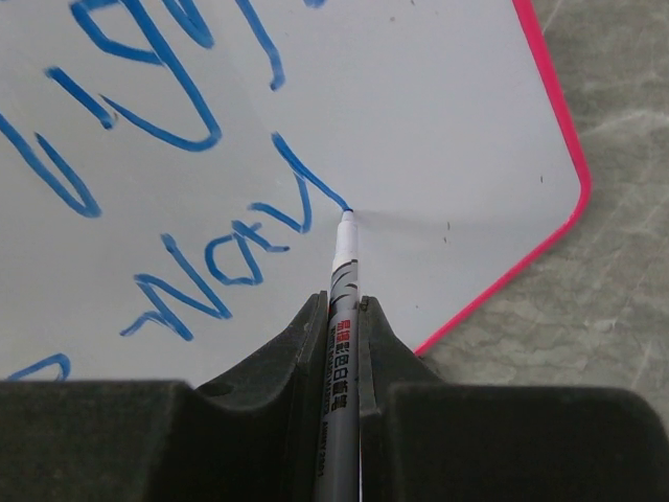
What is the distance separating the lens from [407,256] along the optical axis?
0.742 feet

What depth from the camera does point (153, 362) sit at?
0.208 meters

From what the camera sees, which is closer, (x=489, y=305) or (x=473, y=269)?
(x=473, y=269)

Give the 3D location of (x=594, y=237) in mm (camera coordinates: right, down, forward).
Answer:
(153, -8, 256)

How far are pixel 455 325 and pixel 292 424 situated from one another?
213 millimetres

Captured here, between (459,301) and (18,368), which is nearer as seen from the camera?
(18,368)

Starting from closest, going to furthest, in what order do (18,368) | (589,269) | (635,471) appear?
(635,471)
(18,368)
(589,269)

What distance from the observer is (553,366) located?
25.5cm

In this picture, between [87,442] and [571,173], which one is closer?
[87,442]

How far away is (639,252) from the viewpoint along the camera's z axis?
0.248m

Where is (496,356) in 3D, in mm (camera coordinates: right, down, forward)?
(97, 63, 265)

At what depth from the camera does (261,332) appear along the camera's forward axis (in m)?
0.218

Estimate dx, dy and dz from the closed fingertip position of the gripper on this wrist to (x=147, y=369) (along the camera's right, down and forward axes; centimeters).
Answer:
(-8.7, 3.5, 5.9)

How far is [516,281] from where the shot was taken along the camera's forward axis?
26.7 cm

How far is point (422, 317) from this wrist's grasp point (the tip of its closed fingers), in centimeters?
10.5

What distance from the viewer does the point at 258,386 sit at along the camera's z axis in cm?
7.5

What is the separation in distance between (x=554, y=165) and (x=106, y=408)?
0.236 metres

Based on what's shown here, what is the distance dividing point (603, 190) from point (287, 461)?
258 mm

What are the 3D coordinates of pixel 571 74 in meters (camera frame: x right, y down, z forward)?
(0.147, -0.109, 0.270)

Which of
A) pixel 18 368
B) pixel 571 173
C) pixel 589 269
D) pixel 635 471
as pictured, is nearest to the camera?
pixel 635 471

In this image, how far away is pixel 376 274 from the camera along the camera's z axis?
0.225 meters

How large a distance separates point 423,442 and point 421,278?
207 mm

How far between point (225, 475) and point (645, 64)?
1.045 feet

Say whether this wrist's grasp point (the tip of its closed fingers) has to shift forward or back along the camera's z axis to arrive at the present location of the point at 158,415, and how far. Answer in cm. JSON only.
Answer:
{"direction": "back", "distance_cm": 11.1}

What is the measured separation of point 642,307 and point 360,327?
0.215 metres

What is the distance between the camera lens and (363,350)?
96 mm

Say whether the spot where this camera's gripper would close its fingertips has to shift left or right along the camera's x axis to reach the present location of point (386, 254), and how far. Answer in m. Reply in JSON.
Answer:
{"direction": "right", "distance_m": 0.022}
